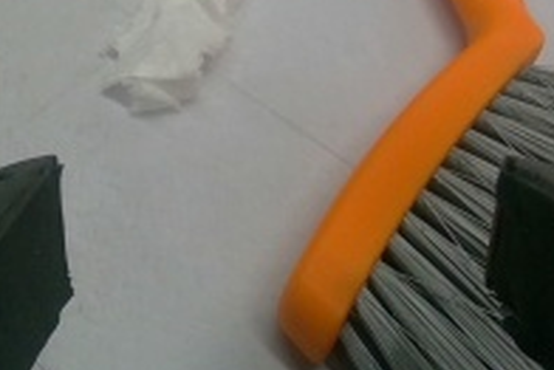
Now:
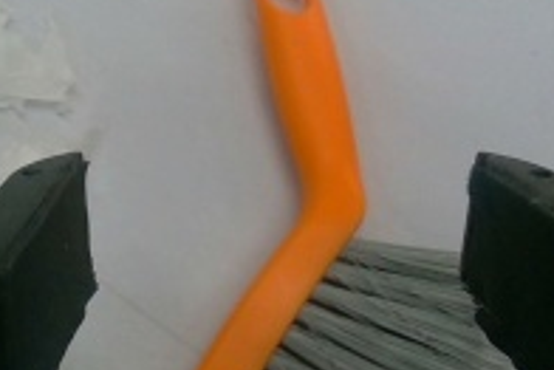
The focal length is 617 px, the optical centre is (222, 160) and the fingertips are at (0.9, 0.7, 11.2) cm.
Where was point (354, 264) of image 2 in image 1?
[534, 83]
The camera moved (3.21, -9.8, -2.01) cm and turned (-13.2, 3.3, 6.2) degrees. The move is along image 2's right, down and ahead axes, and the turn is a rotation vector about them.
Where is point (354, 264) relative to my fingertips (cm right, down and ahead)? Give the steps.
Match in image 1: (534, 83)
Lens distortion: small
With the camera's turn undone = (534, 83) rotated by (13.2, -3.3, -6.2) degrees = (490, -97)
Shift in y = -97 - 264 = -361 px
Pixels from centre = -97 - 160 = -257 px
Depth = (focal length × move down - pixels from centre × move ahead) / shift = (617 × (-9.8) - (-257) × (-2.01)) / (-361) = (-6046.6 - 516.57) / (-361) = -6563.17 / (-361) = 18.2 cm
Right of the camera = (x - centre x) × depth / focal length = (354 - 222) × 18.2 / 617 = 3.9 cm
Down from the camera = (y - centre y) × depth / focal length = (264 - 160) × 18.2 / 617 = 3.1 cm
Offset = (right, down, depth) - fingertips = (3.9, 3.1, 18.2) - (0.9, 0.7, 11.2) = (3.0, 2.4, 7.0) cm
Would the fingertips close on that exact spot? no
